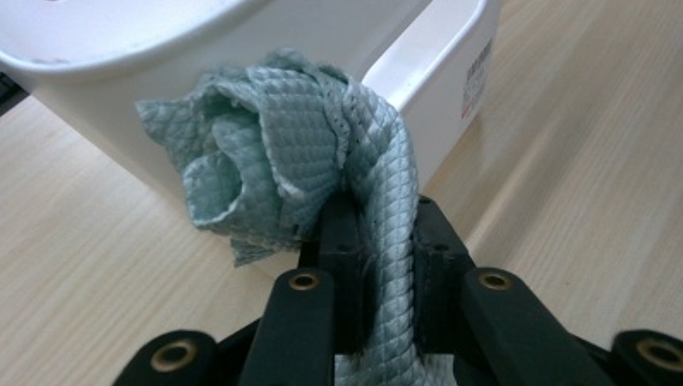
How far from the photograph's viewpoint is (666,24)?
231 millimetres

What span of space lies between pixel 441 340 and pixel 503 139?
0.549 ft

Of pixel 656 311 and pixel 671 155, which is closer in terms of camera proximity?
pixel 656 311

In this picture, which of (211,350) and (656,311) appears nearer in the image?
(211,350)

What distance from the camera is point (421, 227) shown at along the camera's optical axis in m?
0.085

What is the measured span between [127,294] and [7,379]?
7.4cm

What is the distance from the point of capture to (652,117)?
0.655 feet

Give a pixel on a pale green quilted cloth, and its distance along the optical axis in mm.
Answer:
(301, 151), 89 mm

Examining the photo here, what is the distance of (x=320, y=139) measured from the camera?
93mm

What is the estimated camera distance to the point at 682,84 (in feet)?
0.676

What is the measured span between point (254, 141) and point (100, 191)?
0.792 feet

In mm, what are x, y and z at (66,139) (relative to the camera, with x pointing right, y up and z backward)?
(-232, 45, -315)

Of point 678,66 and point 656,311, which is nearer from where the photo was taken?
point 656,311

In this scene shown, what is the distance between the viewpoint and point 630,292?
0.158m

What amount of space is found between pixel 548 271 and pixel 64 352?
258 millimetres

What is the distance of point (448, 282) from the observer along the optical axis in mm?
75

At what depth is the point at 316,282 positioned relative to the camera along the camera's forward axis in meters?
0.070

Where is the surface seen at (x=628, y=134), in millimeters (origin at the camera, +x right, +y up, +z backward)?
(156, 32, -198)
